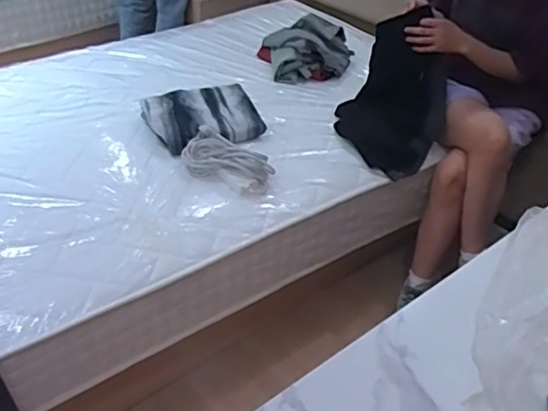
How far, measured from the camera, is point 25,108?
5.563ft

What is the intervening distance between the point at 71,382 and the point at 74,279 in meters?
0.231

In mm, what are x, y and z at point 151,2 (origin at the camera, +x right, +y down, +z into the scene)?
(-567, -919, 2575)

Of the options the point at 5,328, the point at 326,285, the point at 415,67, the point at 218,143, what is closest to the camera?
the point at 5,328

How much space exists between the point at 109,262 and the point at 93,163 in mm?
396

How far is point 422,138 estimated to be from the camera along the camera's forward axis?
1649 millimetres

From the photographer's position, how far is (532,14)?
5.379 feet

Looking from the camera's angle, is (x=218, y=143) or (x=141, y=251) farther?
(x=218, y=143)

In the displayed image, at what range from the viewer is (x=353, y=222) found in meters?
1.574

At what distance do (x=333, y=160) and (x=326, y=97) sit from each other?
0.374 meters

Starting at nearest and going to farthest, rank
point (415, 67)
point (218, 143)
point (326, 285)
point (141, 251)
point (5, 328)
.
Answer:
1. point (5, 328)
2. point (141, 251)
3. point (218, 143)
4. point (415, 67)
5. point (326, 285)

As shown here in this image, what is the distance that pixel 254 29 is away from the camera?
2.254m

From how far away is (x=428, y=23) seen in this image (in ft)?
5.297

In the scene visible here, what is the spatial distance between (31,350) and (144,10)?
1.992m

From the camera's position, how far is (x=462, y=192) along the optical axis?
5.310ft

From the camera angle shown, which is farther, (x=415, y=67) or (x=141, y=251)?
(x=415, y=67)

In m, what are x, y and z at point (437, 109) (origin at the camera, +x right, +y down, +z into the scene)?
(0.474, -0.273, 1.696)

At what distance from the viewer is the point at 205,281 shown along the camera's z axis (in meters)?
1.279

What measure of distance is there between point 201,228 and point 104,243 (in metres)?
0.231

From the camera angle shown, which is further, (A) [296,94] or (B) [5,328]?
(A) [296,94]

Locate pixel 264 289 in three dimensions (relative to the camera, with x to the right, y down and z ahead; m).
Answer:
(-0.028, 0.232, 1.476)

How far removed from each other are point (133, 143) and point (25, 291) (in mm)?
572

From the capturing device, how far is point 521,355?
0.533 metres
